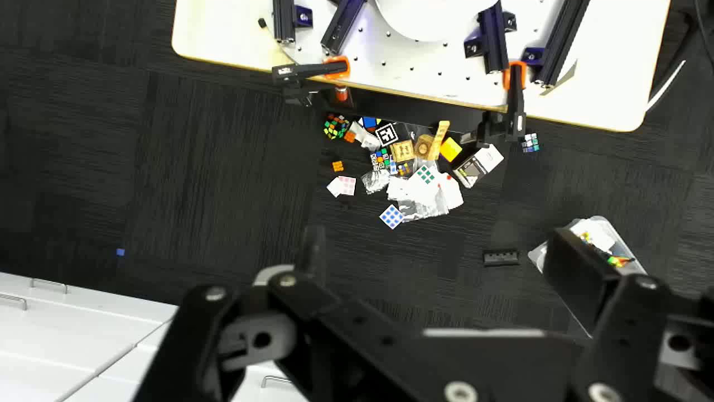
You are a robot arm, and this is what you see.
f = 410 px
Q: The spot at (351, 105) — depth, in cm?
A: 134.3 cm.
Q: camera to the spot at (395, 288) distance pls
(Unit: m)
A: 1.441 m.
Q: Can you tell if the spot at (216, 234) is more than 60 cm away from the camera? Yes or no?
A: Yes.
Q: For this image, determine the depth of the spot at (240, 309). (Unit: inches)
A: 4.3 in.
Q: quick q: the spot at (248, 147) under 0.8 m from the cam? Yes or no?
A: No.
